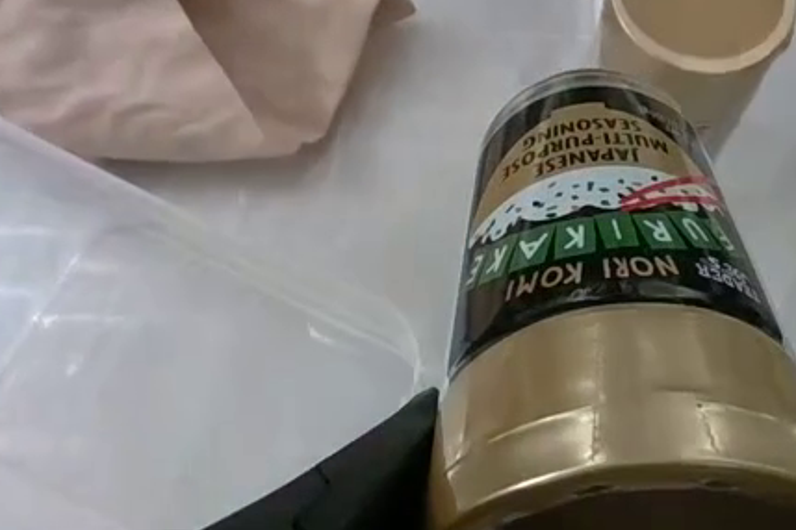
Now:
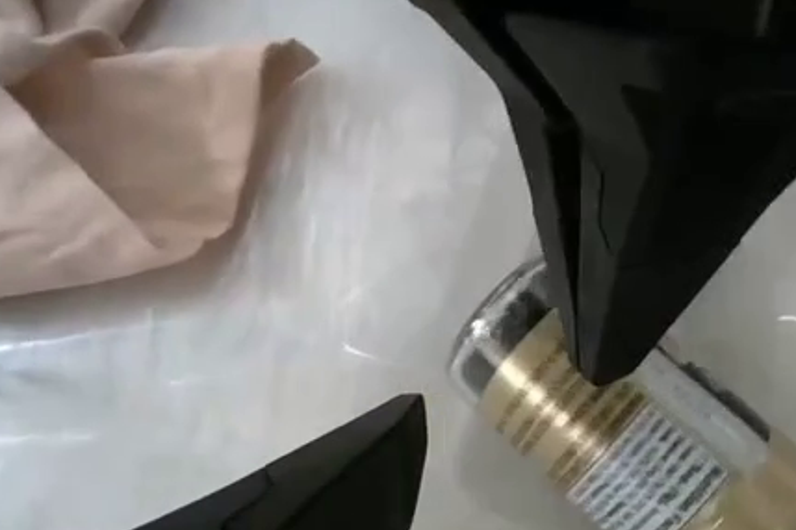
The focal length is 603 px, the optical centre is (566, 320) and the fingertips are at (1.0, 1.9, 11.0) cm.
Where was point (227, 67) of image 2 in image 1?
[345, 3]
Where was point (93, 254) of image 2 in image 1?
[215, 136]
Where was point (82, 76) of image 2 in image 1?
out of view
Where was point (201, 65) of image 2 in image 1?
out of view
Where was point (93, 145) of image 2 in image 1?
[225, 47]
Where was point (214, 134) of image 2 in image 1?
[323, 55]
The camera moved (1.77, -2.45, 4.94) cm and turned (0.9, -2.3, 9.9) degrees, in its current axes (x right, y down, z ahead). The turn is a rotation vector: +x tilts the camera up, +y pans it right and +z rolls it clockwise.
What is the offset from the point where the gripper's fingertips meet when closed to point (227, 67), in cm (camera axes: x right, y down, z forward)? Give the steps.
In image 1: (345, 3)
Lens distortion: small
Corrected for the turn = (345, 3) rotated by (-0.9, 2.3, -9.9) degrees = (325, 59)
Disparity in x = 325 - 227 = 98 px
Pixels from centre = 325 - 566 = -241 px
Depth = (focal length * move right - pixels from centre * move ahead) / disparity = (603 * 1.77 - (-241) * 4.94) / 98 = (1067.31 - (-1190.54)) / 98 = 2257.85 / 98 = 23.0 cm
Right of the camera: about -13.1 cm
Down from the camera: about -9.8 cm
Offset = (right, down, depth) - fingertips = (-13.1, -9.8, 23.0) - (1.0, 1.9, 11.0) = (-14.1, -11.7, 12.0) cm
Would closing now pinch that exact spot? no
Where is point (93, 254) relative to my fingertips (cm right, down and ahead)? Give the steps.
In image 1: (215, 136)
Lens distortion: small
Corrected for the turn = (215, 136) rotated by (-0.9, 2.3, -9.9) degrees = (223, 210)
Disparity in x = 223 - 93 = 130 px
Pixels from centre = 223 - 566 = -343 px
Depth = (focal length * move right - pixels from centre * move ahead) / disparity = (603 * 1.77 - (-343) * 4.94) / 130 = (1067.31 - (-1694.42)) / 130 = 2761.73 / 130 = 21.2 cm
Right of the camera: about -16.9 cm
Down from the camera: about -2.3 cm
Offset = (right, down, depth) - fingertips = (-16.9, -2.3, 21.2) - (1.0, 1.9, 11.0) = (-17.9, -4.2, 10.2) cm
Would closing now pinch that exact spot? no
